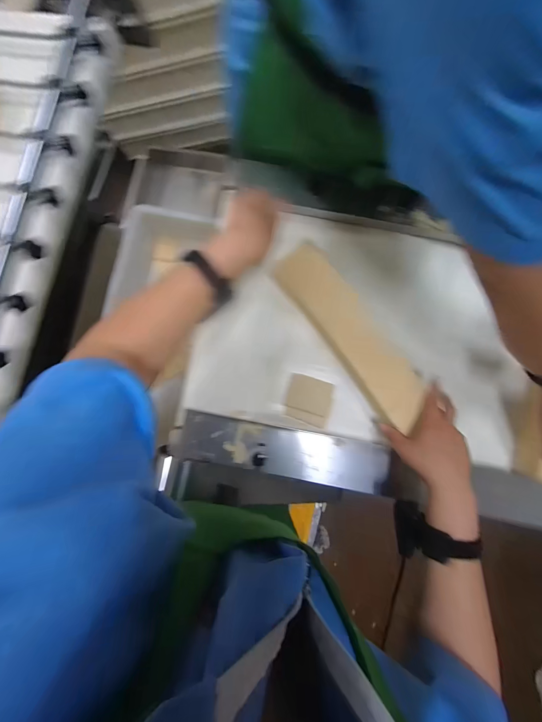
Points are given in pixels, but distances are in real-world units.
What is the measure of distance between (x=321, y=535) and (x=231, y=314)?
1.190 m

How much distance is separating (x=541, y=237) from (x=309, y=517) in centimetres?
119.2

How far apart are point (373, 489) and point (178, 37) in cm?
151.9

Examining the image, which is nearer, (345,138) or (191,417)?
(345,138)

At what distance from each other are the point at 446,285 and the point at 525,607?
1.376 m

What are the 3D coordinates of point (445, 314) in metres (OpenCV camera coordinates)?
(0.300, -0.081, 0.541)

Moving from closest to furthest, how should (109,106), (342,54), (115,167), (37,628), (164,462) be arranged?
(37,628)
(342,54)
(164,462)
(109,106)
(115,167)

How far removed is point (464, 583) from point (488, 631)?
0.044 metres

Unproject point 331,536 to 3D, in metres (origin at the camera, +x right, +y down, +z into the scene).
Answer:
(0.257, 0.749, 1.343)

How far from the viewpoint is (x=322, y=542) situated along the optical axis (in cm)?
133.7

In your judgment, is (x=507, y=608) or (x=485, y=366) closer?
(x=485, y=366)

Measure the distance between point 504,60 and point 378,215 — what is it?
0.418m

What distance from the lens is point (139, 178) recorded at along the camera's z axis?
1428 millimetres

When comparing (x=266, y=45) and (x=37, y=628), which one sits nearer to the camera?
(x=37, y=628)

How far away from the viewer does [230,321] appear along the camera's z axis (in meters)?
0.550

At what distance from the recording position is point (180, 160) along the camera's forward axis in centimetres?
141.3

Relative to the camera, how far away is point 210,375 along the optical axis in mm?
542

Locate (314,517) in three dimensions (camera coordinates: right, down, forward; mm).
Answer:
(170, 608, 1222)

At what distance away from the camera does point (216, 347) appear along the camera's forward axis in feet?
1.791

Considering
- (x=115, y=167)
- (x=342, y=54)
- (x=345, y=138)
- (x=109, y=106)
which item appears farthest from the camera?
(x=115, y=167)

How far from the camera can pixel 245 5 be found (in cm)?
36.3

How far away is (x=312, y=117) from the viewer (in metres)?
0.421

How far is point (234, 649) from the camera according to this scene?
13.8 cm
